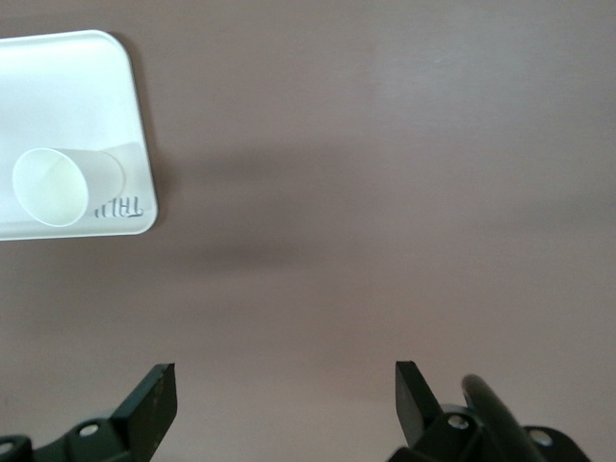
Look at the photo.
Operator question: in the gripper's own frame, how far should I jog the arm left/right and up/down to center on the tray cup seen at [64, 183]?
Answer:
Left: 27.3 cm / up: 8.5 cm.
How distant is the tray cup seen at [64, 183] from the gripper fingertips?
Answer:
40.0 cm.
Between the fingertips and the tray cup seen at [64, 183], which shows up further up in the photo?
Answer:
The tray cup seen at [64, 183].
